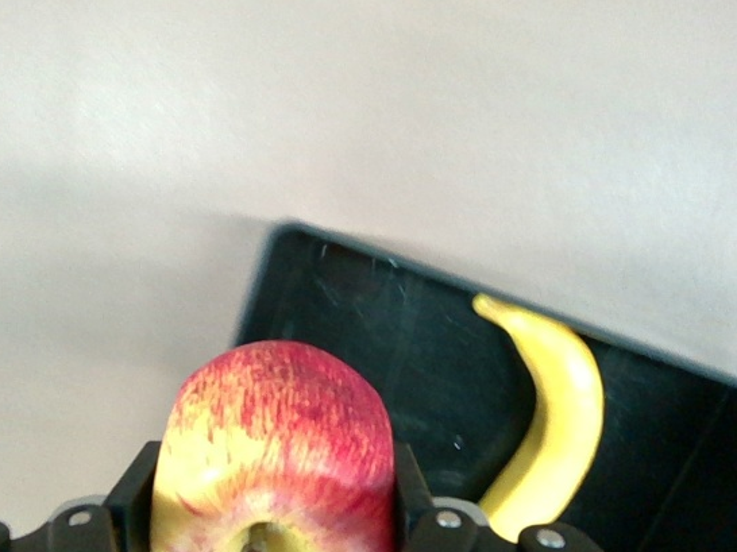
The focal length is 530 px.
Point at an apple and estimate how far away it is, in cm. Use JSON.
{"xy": [273, 495], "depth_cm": 11.6}
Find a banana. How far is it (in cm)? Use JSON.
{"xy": [531, 491], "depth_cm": 33.3}
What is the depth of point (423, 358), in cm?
36.4
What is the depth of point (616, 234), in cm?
33.5
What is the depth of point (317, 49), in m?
0.339
